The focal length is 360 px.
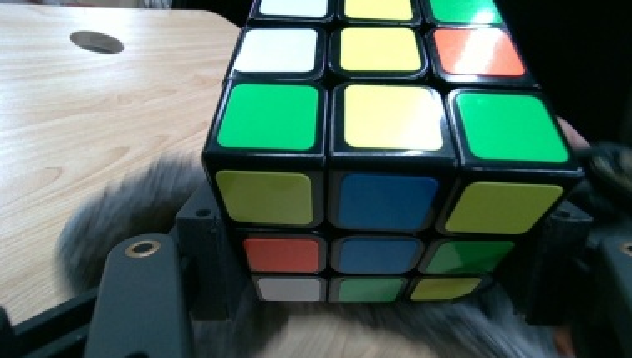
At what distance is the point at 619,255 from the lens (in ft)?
0.205

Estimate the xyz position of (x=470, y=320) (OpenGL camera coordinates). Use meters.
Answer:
(0.057, -0.052, -0.133)

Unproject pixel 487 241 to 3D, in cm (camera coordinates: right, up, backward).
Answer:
(3.7, -1.4, -7.8)

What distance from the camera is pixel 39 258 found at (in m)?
0.196

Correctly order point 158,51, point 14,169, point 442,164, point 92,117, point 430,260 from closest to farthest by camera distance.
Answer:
point 442,164, point 430,260, point 14,169, point 92,117, point 158,51

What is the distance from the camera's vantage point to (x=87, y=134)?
27.9cm

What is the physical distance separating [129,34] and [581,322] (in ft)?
1.624

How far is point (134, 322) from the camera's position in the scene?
0.174 feet

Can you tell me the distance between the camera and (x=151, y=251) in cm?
7.0

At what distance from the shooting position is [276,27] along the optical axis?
0.267 feet

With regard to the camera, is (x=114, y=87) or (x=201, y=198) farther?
(x=114, y=87)

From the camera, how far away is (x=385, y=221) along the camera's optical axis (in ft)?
0.241

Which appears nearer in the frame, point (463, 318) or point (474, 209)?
point (474, 209)

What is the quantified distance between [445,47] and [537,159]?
0.031 m

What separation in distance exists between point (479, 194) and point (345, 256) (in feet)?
0.113

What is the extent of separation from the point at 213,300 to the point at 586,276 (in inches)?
2.93

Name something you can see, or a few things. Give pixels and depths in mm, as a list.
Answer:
- puzzle cube (382, 141): 63 mm

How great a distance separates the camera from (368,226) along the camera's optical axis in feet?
0.247
